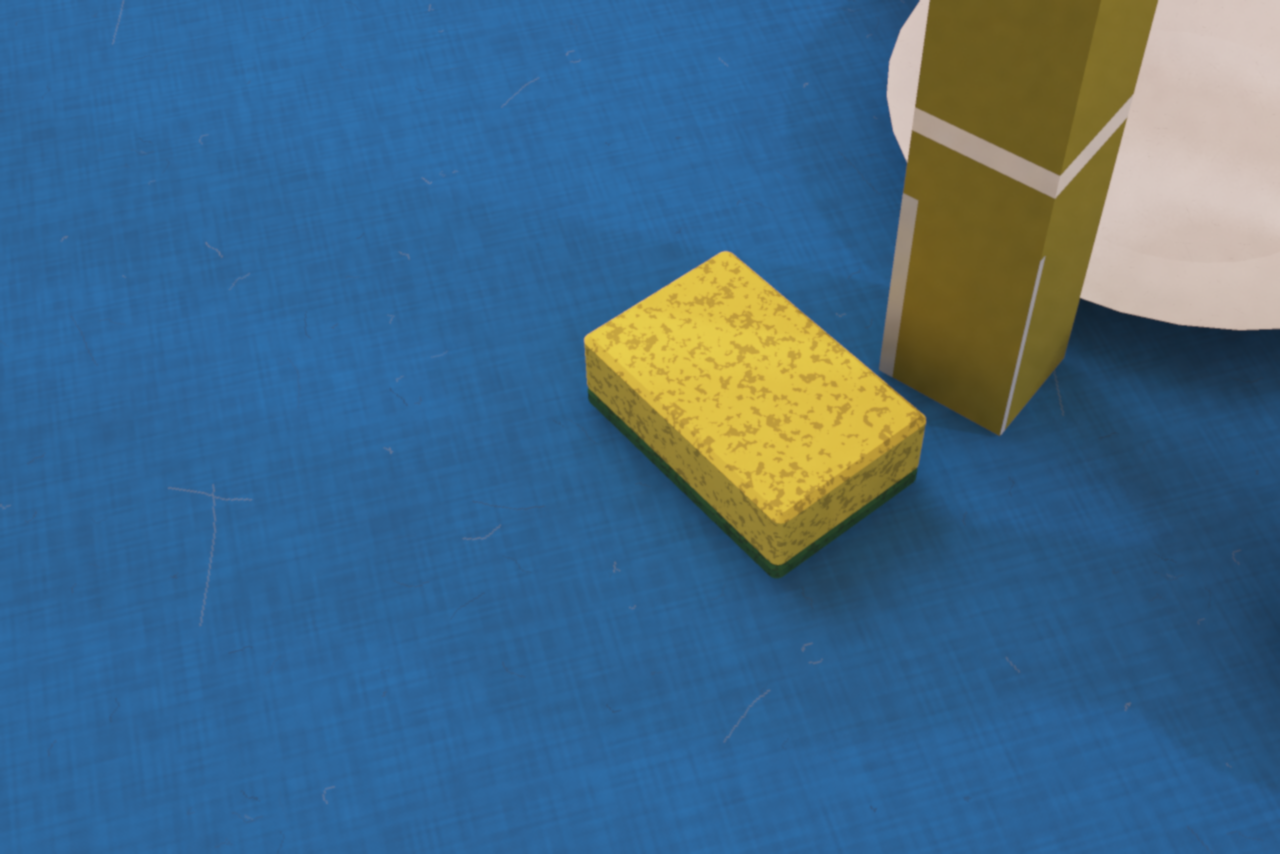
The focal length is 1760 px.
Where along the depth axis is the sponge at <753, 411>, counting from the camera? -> 499 millimetres
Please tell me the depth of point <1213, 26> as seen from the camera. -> 637 millimetres
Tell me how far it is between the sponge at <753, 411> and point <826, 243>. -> 104 millimetres
